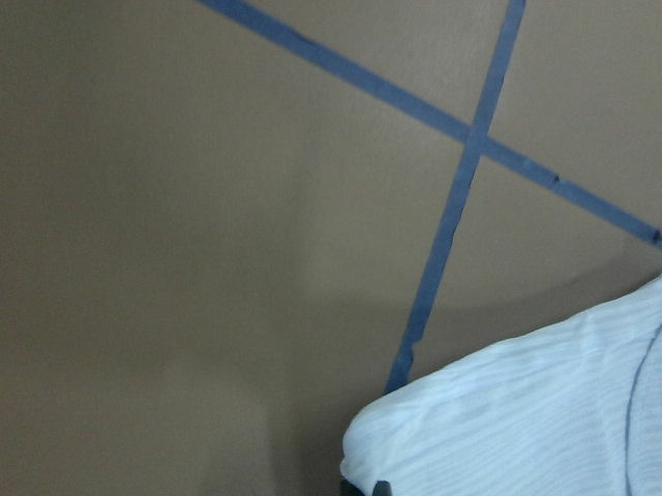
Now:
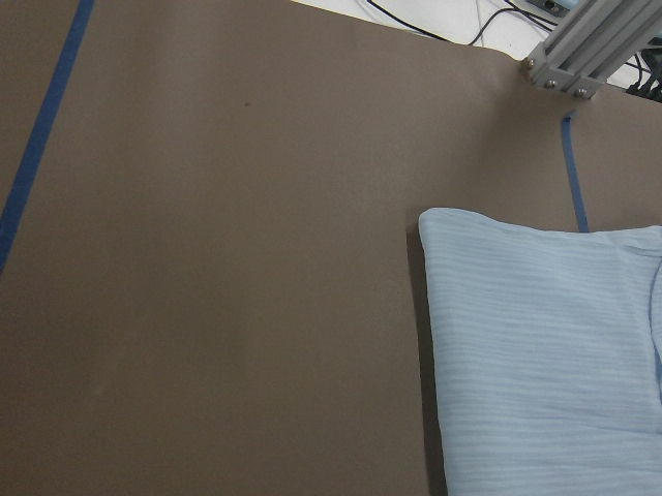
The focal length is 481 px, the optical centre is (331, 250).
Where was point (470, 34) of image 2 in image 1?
out of view
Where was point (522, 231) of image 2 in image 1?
out of view
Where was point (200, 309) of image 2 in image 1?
out of view
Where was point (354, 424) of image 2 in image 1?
out of view
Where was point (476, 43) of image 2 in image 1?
out of view
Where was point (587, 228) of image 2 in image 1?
out of view
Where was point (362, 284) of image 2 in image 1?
out of view
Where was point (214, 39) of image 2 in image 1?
out of view
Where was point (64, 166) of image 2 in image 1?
out of view
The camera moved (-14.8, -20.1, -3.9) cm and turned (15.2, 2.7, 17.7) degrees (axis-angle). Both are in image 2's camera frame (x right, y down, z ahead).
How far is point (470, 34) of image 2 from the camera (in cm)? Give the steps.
Match in image 1: out of view, so can't triangulate
Depth by eye: about 61.5 cm
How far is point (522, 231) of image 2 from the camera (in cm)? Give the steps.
Match in image 1: out of view, so can't triangulate
Depth by eye: about 35.8 cm
